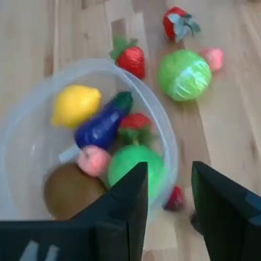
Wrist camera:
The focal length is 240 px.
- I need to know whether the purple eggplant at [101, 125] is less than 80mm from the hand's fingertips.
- No.
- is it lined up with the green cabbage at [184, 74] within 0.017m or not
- No.
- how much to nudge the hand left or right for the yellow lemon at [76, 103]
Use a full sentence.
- The left/right displacement of the yellow lemon at [76, 103] relative to the tool tip is 8.4cm left.
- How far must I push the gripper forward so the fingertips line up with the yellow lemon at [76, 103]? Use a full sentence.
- In the pointing direction, the distance still to close between the jaws and the yellow lemon at [76, 103] is 13.2cm.
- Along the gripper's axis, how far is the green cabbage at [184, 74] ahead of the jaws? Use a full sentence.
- Ignoring sideways offset, the green cabbage at [184, 74] is ahead of the fingertips along the approach axis by 12.2cm.
